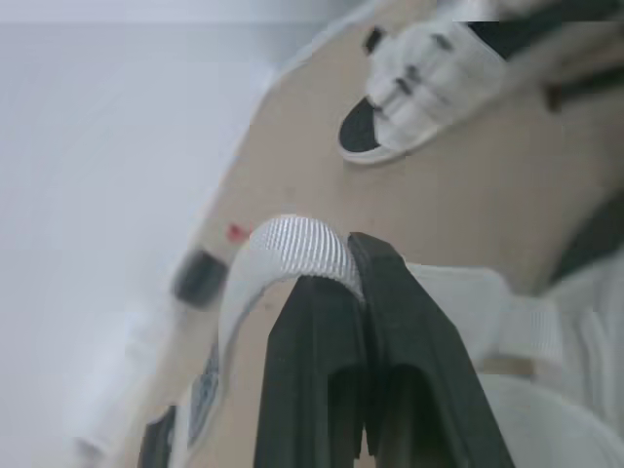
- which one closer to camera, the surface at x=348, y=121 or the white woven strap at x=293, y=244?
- Measured from the camera, the closer of the surface at x=348, y=121 and the white woven strap at x=293, y=244 is the white woven strap at x=293, y=244.
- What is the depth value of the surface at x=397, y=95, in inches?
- The camera sees the surface at x=397, y=95 at a depth of 12.0 in.
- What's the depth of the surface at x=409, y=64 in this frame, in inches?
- The range from the camera to the surface at x=409, y=64 is 11.5 in.
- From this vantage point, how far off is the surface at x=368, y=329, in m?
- The surface at x=368, y=329 lies at roughly 0.066 m from the camera.
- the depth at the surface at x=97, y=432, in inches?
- From where the picture was taken, the surface at x=97, y=432 is about 18.9 in away.
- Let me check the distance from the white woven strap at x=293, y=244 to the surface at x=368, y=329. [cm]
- The straight-line distance between the white woven strap at x=293, y=244 and the surface at x=368, y=329 is 2.3 cm.
